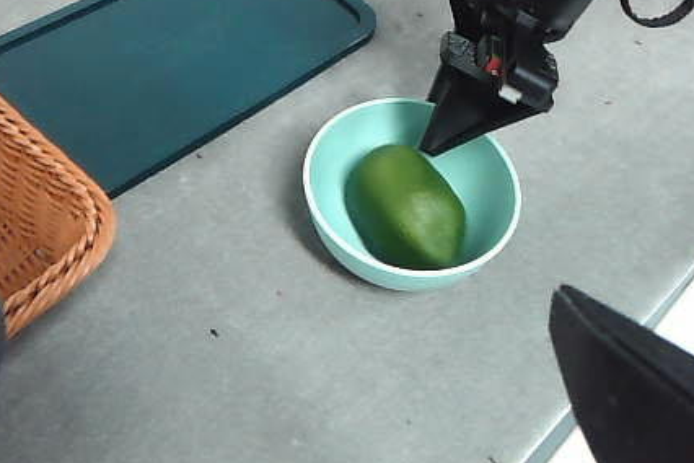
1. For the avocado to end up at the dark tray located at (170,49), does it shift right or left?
left
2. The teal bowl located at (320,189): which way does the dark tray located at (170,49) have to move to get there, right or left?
right
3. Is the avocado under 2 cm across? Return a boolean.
false
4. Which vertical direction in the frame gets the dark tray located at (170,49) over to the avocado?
down
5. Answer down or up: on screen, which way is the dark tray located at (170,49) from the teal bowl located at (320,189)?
up
